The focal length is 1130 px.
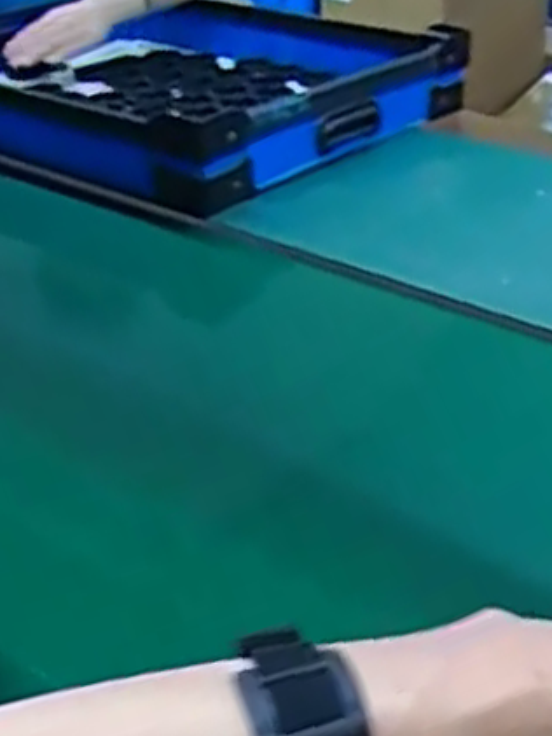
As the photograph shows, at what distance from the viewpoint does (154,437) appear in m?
1.616

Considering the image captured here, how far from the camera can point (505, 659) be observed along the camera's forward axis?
1.114 feet

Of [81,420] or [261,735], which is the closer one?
[261,735]

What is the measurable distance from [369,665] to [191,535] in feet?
4.589

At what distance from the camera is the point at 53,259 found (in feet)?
4.570

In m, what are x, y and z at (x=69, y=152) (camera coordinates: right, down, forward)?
(-0.218, -0.226, 1.217)

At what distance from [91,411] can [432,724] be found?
1.354 m

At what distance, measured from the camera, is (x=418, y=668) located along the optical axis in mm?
345

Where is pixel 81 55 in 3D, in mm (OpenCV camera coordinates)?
(-256, -412, 1530)

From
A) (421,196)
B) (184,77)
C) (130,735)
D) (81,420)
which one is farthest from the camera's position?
(81,420)

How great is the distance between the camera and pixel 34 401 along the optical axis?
1684 millimetres

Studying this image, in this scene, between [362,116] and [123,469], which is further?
[123,469]

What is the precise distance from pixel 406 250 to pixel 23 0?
38.53 inches

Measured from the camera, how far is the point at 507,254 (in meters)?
1.046

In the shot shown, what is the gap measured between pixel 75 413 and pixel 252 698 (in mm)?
1371

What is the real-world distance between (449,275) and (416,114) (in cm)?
34.1

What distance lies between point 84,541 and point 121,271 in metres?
0.659

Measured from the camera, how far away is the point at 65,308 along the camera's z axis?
4.859 feet

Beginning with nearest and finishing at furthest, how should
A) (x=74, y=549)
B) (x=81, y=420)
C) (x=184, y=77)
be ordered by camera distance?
(x=184, y=77) → (x=81, y=420) → (x=74, y=549)

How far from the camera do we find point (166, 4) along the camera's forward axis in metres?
1.594

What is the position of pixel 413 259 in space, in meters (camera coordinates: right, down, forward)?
(0.128, -0.101, 1.062)

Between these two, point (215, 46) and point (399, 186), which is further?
point (215, 46)

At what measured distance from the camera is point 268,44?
156.2 cm
